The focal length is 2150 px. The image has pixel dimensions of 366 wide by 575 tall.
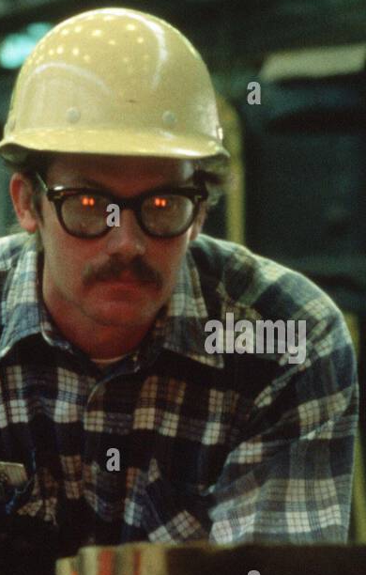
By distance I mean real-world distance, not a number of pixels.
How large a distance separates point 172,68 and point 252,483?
908 mm

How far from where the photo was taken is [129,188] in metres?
4.41

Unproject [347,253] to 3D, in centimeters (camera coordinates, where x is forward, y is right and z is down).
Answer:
(1033, 79, -17)

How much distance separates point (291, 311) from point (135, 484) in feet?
1.70

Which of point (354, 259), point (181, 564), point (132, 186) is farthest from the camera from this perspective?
point (354, 259)

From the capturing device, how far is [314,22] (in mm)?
15144

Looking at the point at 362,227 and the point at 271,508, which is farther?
the point at 362,227

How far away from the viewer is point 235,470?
4.65m

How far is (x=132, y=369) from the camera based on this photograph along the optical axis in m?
4.66

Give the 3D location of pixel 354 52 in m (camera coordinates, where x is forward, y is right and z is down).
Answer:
(10.36, 0.82, -1.13)

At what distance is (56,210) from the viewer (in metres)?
4.42

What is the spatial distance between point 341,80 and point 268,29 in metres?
5.36

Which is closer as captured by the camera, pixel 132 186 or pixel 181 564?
pixel 181 564

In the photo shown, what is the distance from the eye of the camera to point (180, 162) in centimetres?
446

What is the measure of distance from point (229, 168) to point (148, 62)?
419 mm

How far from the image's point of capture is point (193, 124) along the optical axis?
4.60 metres

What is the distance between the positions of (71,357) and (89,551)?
3.27ft

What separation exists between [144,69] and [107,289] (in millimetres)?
484

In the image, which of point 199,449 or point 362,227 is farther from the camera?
point 362,227

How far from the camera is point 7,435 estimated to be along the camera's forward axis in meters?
4.69

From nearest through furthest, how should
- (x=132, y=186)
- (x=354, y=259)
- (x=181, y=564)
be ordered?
(x=181, y=564) → (x=132, y=186) → (x=354, y=259)

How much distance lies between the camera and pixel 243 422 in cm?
476

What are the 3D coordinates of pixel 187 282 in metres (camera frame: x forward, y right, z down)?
(4.74, 0.01, -0.01)
